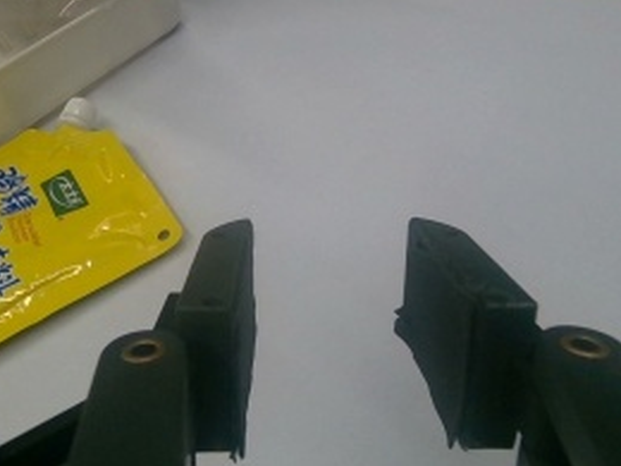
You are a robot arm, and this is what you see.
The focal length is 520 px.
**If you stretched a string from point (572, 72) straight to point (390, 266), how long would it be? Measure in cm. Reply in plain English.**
distance from point (572, 72) to point (390, 266) is roughly 17.1 centimetres

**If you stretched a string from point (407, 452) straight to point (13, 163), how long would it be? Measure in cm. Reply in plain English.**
distance from point (407, 452) to point (13, 163) is roughly 27.8 centimetres

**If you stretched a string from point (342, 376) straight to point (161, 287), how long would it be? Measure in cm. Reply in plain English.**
distance from point (342, 376) to point (161, 287) is roughly 10.1 centimetres

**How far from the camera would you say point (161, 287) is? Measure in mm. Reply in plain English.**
Along the camera's viewing axis, point (161, 287) is 254 millimetres out.

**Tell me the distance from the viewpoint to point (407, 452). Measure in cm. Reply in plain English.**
In camera coordinates, point (407, 452) has a depth of 19.3 centimetres.

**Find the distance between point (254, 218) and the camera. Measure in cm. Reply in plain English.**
The range from the camera to point (254, 218) is 27.3 centimetres.

